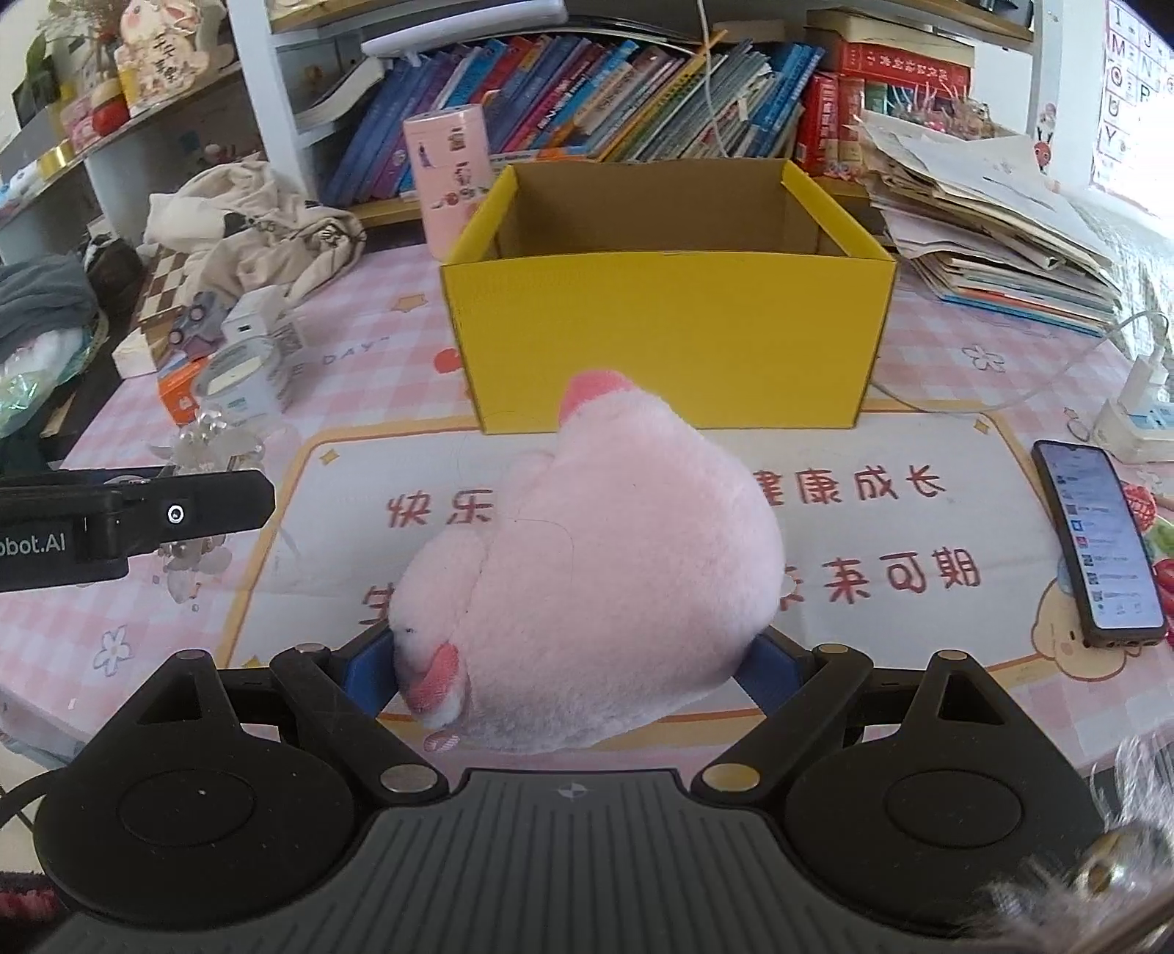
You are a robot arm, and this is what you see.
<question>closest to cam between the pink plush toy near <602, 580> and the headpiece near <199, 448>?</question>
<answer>the pink plush toy</answer>
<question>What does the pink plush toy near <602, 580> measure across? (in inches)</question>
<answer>2.4 inches</answer>
